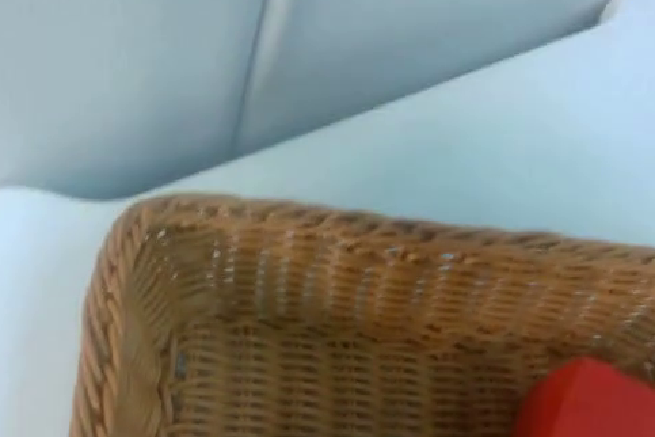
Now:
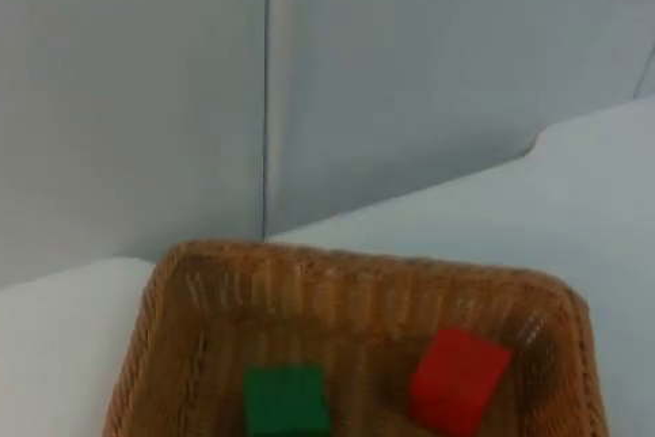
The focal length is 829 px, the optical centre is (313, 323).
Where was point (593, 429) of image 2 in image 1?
out of view
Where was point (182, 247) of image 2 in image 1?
[145, 213]
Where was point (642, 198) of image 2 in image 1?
out of view
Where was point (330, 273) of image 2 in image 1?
[389, 255]
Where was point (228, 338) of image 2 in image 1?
[215, 348]
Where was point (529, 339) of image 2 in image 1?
out of view
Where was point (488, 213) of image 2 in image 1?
[565, 117]
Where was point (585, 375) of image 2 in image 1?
out of view
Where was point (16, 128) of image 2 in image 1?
out of view
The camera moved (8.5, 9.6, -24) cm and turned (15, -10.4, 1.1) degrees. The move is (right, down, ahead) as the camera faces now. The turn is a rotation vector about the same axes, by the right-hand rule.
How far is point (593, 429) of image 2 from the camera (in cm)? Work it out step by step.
In image 1: out of view, so can't triangulate
Estimated depth ≈ 49.7 cm
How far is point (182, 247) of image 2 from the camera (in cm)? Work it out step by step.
In image 1: (145, 213)
Lens distortion: small
With the camera's turn undone = (145, 213) rotated by (-15, 10.4, -1.1) degrees = (299, 434)
Shift in y = 434 - 247 = 187 px
Pixels from centre = 434 - 323 = 111 px
Depth = (focal length × move down - pixels from centre × move ahead) / shift = (829 × 9.6 - 111 × (-24)) / 187 = (7958.4 - (-2664)) / 187 = 10622.4 / 187 = 56.8 cm
